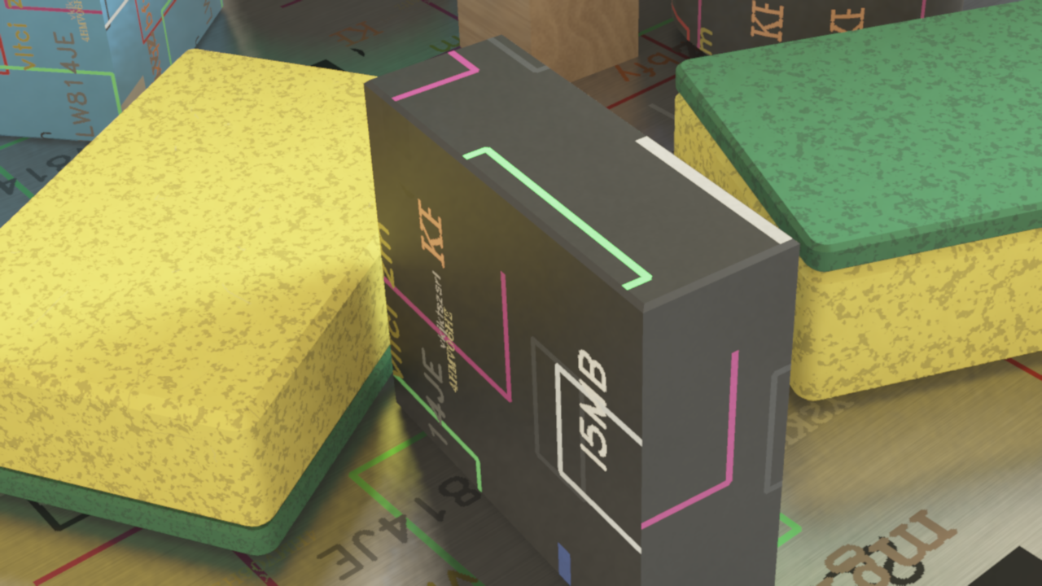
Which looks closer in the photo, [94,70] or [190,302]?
[190,302]

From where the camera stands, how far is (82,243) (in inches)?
12.70

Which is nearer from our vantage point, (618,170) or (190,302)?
(618,170)

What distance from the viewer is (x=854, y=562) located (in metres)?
0.293

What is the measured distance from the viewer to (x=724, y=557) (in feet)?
0.904

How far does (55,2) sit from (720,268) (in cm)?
20.9

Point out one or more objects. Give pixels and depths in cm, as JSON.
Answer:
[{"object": "box", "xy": [583, 321], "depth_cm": 25.1}]

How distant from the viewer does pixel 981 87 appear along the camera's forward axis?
34.6cm

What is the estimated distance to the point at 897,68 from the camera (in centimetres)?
35.3

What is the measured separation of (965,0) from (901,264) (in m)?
0.168

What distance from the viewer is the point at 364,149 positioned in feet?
1.135

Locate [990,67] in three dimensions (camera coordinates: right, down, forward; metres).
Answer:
(0.096, -0.046, 0.352)

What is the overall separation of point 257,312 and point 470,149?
0.189 ft

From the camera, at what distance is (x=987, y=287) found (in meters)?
0.320

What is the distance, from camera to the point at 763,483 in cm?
27.2

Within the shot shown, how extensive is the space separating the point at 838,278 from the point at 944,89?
0.060m

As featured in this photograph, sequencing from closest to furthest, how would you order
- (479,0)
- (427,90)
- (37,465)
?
(427,90)
(37,465)
(479,0)

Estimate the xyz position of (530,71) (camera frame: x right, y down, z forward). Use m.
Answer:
(0.002, -0.037, 0.288)
